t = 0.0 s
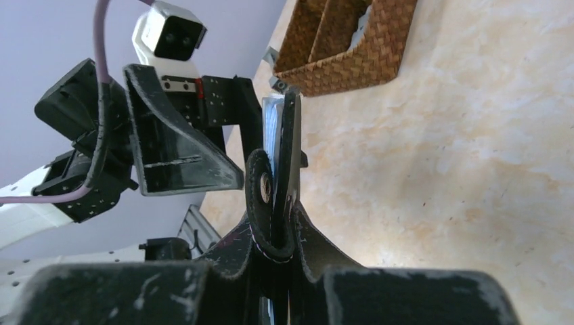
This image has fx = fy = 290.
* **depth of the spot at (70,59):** 22.9 inches
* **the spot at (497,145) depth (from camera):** 10.3 inches
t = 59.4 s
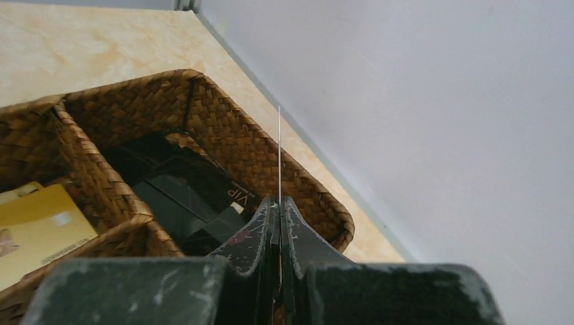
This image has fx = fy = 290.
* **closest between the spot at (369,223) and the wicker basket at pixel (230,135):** the wicker basket at pixel (230,135)
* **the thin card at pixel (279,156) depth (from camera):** 9.1 inches
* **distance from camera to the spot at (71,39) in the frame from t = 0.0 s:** 22.7 inches
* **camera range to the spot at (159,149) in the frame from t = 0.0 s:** 9.0 inches
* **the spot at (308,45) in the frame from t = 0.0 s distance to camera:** 20.3 inches
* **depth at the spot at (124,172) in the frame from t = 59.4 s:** 9.3 inches
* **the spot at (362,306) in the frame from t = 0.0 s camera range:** 1.2 inches
